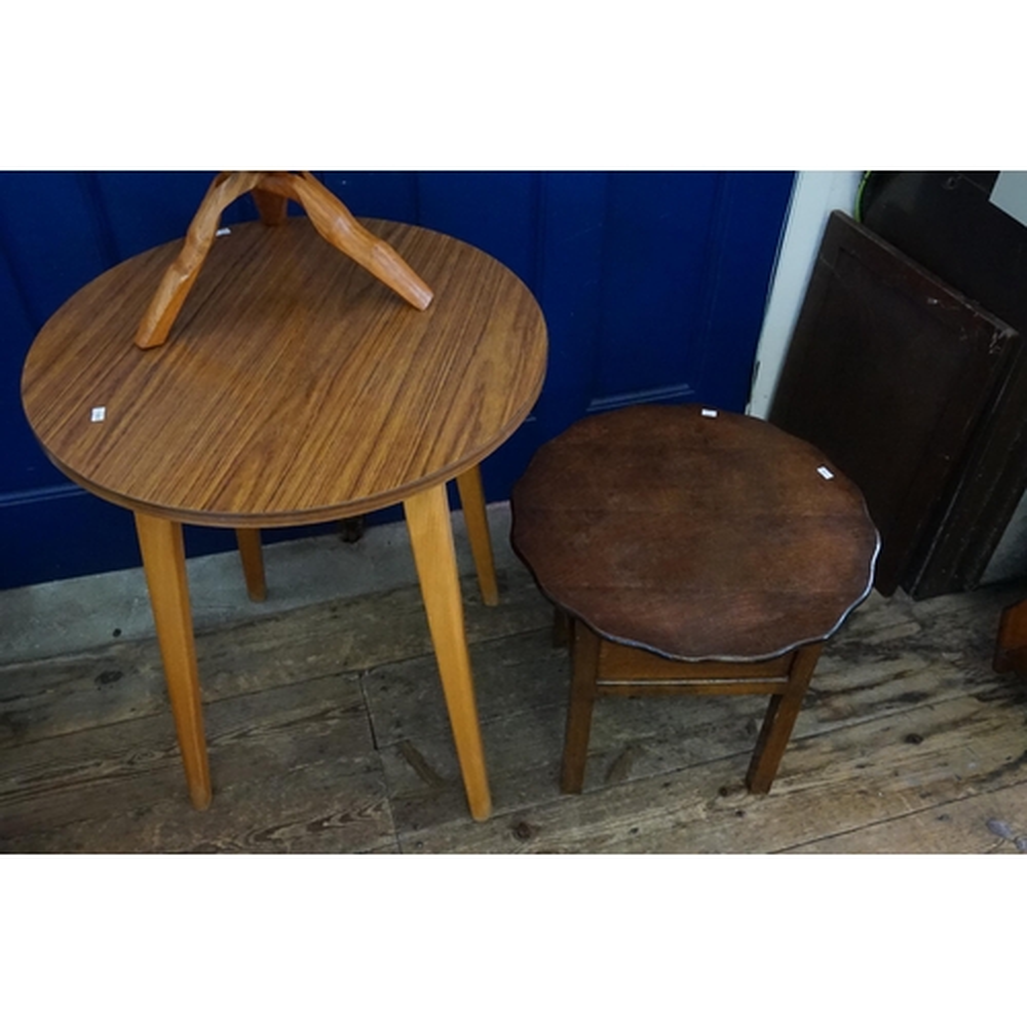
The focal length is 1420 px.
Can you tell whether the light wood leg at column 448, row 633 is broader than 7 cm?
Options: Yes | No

No

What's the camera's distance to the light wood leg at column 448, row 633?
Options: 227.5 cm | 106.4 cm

227.5 cm

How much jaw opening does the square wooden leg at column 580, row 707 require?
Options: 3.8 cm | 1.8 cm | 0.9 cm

3.8 cm

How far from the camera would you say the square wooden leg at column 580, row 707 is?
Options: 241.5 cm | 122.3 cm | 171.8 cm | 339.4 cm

241.5 cm

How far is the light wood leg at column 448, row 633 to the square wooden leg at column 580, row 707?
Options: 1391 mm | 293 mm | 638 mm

293 mm

